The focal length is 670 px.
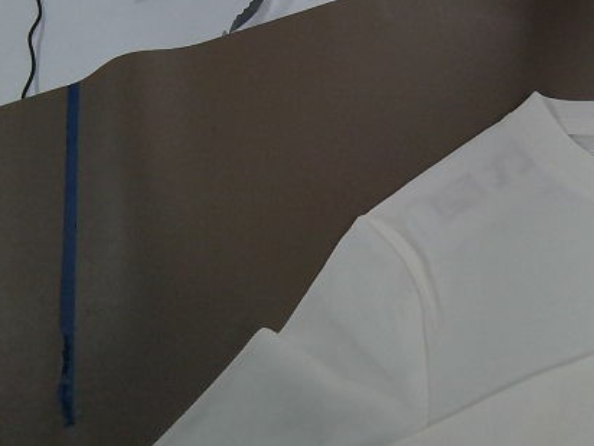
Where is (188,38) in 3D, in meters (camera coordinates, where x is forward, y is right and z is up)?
(0.660, -0.108, 0.183)

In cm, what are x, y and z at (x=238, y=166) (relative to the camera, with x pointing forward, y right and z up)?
(44.1, -3.8, 3.7)

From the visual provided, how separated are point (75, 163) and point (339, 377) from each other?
0.249 m

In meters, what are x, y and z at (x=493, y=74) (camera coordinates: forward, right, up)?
(0.417, 0.127, 0.096)

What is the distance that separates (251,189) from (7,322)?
0.564ft

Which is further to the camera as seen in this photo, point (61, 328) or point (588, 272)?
point (61, 328)

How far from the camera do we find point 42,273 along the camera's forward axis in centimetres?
44.6

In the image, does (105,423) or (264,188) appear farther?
(264,188)

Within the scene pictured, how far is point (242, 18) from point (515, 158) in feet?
1.139

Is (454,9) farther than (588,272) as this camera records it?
Yes

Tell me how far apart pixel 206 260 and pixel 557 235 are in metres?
0.206

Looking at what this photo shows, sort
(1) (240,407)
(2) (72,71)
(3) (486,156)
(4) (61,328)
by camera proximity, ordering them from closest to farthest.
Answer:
1. (1) (240,407)
2. (3) (486,156)
3. (4) (61,328)
4. (2) (72,71)

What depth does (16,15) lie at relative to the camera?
0.751 meters

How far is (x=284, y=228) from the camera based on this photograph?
41.0cm

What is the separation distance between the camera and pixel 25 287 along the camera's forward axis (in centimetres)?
44.4

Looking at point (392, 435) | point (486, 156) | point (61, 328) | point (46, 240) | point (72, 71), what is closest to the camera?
point (392, 435)

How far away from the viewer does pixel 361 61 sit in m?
0.452

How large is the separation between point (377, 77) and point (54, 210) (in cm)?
23.7

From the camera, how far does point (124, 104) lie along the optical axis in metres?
0.494

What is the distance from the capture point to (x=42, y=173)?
1.592ft

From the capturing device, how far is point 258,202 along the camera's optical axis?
1.391 feet

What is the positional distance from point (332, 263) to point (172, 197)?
0.403ft

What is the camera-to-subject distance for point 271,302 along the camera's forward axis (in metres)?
0.391
